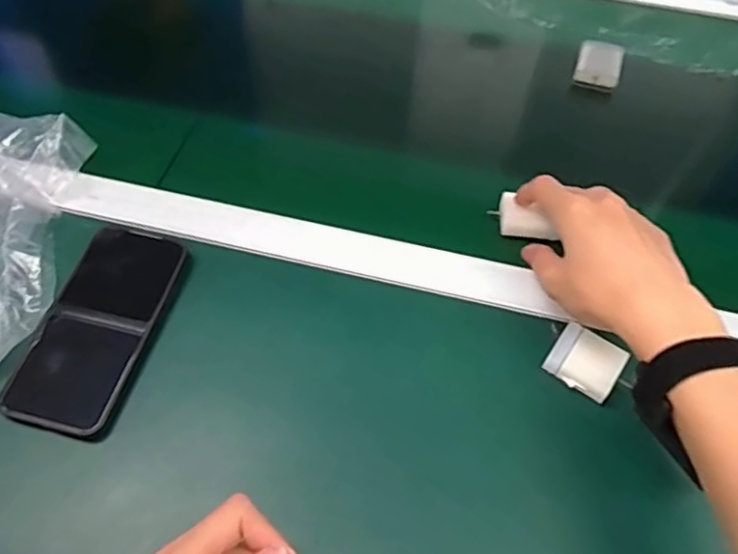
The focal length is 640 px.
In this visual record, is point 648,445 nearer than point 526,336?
Yes

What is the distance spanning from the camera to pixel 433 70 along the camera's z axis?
1.81 m

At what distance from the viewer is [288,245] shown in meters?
0.50

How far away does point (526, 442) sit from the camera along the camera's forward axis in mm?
445

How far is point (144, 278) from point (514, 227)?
301 mm

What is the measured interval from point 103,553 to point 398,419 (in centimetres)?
21.1

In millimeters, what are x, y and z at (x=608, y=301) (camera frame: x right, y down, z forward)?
(149, 15, 402)

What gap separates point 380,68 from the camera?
1.80 m

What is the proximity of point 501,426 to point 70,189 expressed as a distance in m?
0.40

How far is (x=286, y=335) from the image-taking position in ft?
1.54

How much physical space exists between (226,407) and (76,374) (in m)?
0.11

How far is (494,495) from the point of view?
0.43 meters

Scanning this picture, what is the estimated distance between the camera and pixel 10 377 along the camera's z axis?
0.45 metres

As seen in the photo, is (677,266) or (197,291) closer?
(677,266)

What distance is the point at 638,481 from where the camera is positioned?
422 mm

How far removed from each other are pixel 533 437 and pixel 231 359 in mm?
220

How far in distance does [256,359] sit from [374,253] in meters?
0.12

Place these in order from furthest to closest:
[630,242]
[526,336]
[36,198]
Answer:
[36,198], [526,336], [630,242]

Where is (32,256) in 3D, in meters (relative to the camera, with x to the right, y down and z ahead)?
(-0.266, -0.016, 0.501)

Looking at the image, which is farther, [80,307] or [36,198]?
[36,198]

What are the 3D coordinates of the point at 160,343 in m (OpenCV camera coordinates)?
(-0.153, 0.048, 0.465)

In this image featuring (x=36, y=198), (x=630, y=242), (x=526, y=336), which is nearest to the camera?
(x=630, y=242)

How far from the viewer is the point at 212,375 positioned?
0.45 metres
